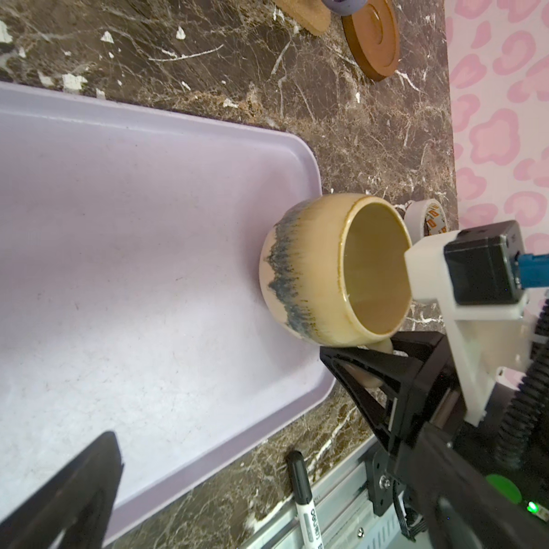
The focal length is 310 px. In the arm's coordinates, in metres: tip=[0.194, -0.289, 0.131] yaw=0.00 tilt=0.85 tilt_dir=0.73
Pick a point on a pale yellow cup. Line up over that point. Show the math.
Pale yellow cup: pixel (335, 282)
Spot straight below the gripper: (130, 376)
Error right in the image ≈ 0.083 m
Error up in the image ≈ 0.051 m
Image right, in the arm's axes = (cos(yaw), sin(yaw)) = (cos(0.00), sin(0.00)) = (1.000, 0.000)
Image up, in the arm's axes = (-sin(yaw), cos(yaw)) = (0.000, 1.000)
Move = error right × image right + error up × image up = 0.083 × (1.000, 0.000) + 0.051 × (0.000, 1.000) = (0.083, 0.051) m
Target = tip + move = (0.194, -0.289) + (0.083, 0.051) = (0.277, -0.238) m
Length of the move = √(0.083² + 0.051²) = 0.097 m
Lined up before the move (within 0.02 m)? 0.097 ≥ 0.02, so no
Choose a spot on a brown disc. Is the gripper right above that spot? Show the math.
Brown disc: pixel (371, 31)
Spot straight below the gripper: (130, 376)
Error right in the image ≈ 0.256 m
Error up in the image ≈ 0.329 m
Image right, in the arm's axes = (cos(yaw), sin(yaw)) = (cos(0.00), sin(0.00)) = (1.000, 0.000)
Image up, in the arm's axes = (-sin(yaw), cos(yaw)) = (0.000, 1.000)
Move = error right × image right + error up × image up = 0.256 × (1.000, 0.000) + 0.329 × (0.000, 1.000) = (0.256, 0.329) m
Target = tip + move = (0.194, -0.289) + (0.256, 0.329) = (0.450, 0.040) m
Length of the move = √(0.256² + 0.329²) = 0.417 m
Lined up (within 0.02 m)? 0.417 ≥ 0.02, so no
